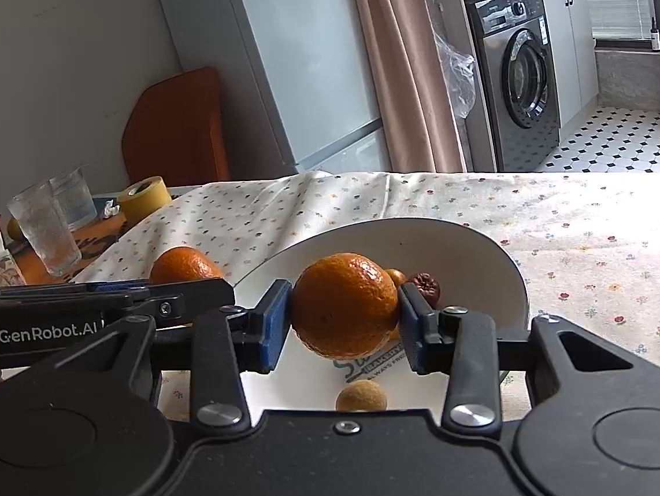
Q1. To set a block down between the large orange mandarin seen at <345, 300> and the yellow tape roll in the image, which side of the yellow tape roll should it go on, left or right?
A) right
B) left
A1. A

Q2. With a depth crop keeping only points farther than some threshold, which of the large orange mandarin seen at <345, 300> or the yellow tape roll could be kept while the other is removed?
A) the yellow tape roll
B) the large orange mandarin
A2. A

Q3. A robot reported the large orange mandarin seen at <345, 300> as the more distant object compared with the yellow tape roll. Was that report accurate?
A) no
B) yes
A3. A

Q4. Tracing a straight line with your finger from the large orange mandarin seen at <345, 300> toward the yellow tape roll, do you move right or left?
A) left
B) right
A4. A

